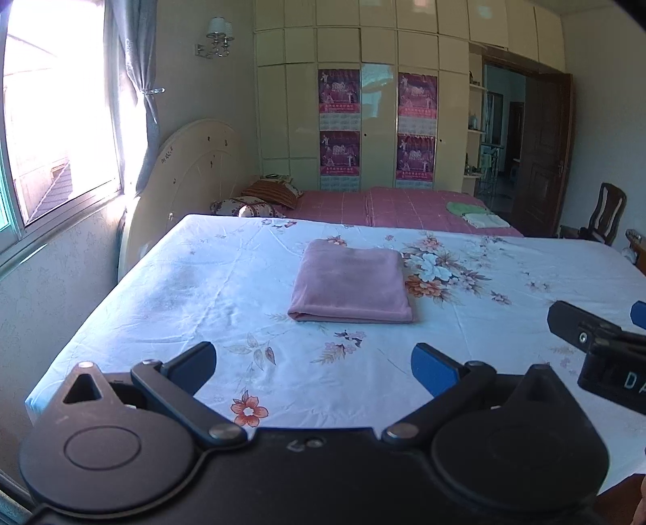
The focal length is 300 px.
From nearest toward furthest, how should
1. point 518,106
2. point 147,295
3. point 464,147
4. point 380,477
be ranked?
point 380,477 < point 147,295 < point 464,147 < point 518,106

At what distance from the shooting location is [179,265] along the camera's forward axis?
73.2 cm

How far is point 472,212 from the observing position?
1.864 meters

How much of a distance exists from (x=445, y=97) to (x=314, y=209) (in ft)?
5.977

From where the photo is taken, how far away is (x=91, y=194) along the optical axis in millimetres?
888

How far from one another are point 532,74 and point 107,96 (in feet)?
13.831

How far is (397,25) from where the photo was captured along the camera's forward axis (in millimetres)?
2045

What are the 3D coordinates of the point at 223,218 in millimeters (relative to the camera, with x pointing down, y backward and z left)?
(-198, -1024, 325)

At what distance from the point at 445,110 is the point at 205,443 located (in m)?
3.201

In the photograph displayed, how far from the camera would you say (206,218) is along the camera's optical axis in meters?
0.997

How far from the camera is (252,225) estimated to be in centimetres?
97.9

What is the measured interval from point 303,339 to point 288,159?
2.655m

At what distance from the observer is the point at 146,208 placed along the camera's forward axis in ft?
3.688

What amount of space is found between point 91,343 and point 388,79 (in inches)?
117.11

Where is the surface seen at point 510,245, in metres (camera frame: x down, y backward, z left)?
(-0.096, -0.867, -0.661)

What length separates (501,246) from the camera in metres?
0.864

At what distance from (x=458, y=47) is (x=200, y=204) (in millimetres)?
2787

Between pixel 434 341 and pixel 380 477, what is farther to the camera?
pixel 434 341

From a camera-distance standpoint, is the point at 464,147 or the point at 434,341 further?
the point at 464,147

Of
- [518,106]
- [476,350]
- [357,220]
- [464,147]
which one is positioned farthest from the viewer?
[518,106]

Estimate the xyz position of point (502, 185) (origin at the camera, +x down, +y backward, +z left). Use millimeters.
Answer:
(-1553, -4361, -3264)

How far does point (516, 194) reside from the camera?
10.982 ft

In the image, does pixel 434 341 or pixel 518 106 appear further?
pixel 518 106
